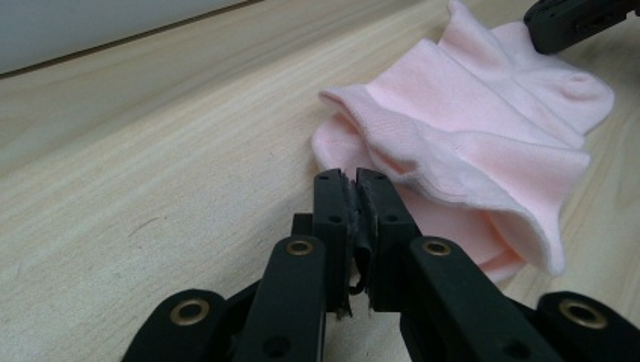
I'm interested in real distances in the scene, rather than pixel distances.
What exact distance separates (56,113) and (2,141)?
0.02 meters

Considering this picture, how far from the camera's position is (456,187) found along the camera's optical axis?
9.0 cm

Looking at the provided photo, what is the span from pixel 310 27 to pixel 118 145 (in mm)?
109

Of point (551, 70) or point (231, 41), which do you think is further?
point (551, 70)

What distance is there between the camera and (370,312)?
0.324ft

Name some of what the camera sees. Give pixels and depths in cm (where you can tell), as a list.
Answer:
- wooden counter (151,165): 11.3 cm
- pink sock (483,128)

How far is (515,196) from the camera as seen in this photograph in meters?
0.11

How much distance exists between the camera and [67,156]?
0.360ft

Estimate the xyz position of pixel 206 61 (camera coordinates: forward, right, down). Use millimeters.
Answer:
(144, -50, -53)

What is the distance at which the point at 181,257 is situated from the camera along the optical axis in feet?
0.33

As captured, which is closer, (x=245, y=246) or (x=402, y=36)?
(x=245, y=246)

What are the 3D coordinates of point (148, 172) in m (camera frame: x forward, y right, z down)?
(0.112, -0.059, -0.003)

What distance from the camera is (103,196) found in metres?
0.10

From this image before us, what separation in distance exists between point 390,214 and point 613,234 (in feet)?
0.42

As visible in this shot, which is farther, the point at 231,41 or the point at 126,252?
the point at 231,41

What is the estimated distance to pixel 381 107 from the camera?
117 millimetres

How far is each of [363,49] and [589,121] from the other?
0.12 meters

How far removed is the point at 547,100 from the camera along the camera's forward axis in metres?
0.17
